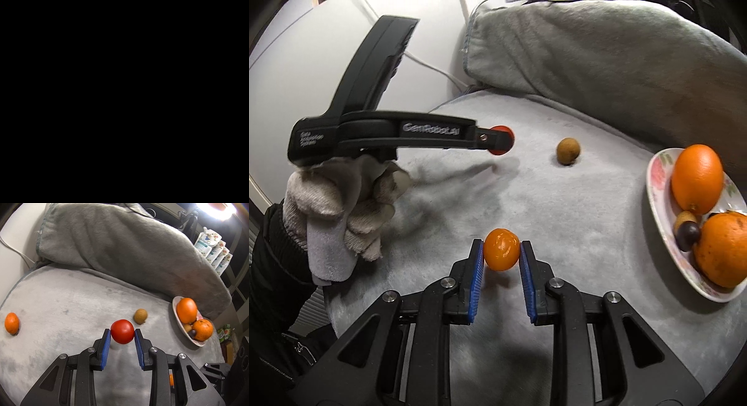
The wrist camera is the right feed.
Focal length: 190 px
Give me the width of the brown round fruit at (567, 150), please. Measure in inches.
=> 1.0 inches
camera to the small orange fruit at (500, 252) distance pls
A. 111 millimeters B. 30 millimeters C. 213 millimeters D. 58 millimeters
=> A
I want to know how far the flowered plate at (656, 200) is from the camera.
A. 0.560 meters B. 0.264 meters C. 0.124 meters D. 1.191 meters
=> C
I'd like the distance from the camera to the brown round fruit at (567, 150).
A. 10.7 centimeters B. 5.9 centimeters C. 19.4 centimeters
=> C
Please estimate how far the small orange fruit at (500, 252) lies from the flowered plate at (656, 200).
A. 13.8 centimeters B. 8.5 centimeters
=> A
